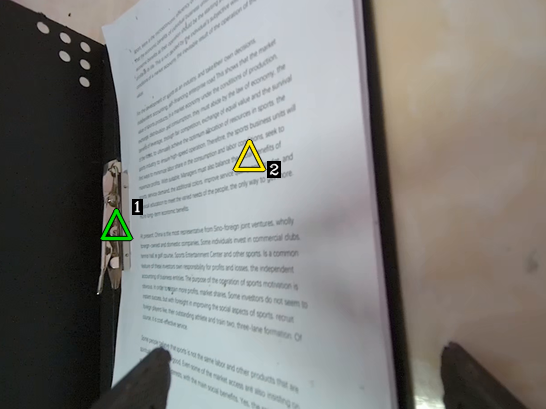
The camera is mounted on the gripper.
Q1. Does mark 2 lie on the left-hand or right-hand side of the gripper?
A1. Left

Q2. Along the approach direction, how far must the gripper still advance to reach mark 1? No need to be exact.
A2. About 130mm

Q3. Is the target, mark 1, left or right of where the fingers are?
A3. Left

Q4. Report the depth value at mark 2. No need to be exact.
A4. About 146mm

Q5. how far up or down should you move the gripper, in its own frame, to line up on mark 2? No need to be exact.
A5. Up 36mm

